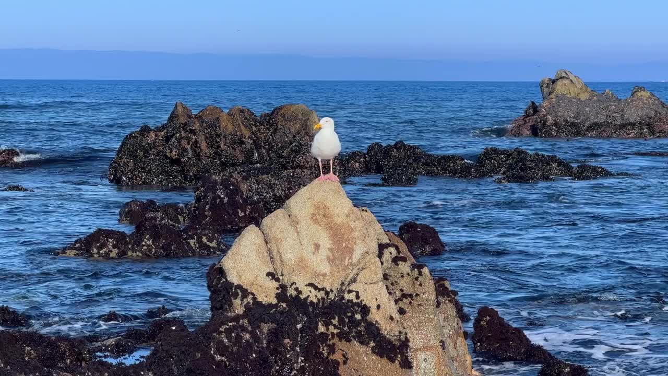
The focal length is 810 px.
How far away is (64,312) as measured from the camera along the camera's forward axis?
1180 cm

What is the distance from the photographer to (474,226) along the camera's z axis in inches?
747

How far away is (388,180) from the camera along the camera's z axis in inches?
1024

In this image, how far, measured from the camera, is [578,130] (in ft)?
144

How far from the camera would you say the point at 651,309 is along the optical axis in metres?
12.3

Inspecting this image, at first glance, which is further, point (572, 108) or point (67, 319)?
point (572, 108)

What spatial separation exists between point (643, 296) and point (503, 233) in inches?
212

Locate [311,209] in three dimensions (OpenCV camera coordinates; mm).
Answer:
(-235, 224, 8578)

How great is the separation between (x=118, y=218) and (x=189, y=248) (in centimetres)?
470

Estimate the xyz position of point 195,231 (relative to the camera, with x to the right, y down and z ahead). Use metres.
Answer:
(-2.70, 0.85, 15.73)

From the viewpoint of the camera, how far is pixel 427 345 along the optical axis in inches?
328

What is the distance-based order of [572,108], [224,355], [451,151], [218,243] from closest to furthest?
1. [224,355]
2. [218,243]
3. [451,151]
4. [572,108]

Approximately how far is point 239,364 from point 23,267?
8.19m

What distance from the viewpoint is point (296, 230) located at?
27.9ft

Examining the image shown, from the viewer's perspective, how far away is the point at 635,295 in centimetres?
1307

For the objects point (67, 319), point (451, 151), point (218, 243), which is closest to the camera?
point (67, 319)

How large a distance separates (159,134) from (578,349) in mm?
19535

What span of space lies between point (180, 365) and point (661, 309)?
7.95 meters

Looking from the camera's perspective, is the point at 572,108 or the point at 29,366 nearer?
the point at 29,366

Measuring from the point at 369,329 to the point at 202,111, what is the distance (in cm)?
2144

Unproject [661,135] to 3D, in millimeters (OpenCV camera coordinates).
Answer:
(17607, -2820, 43438)

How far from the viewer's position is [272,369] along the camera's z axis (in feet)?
25.5
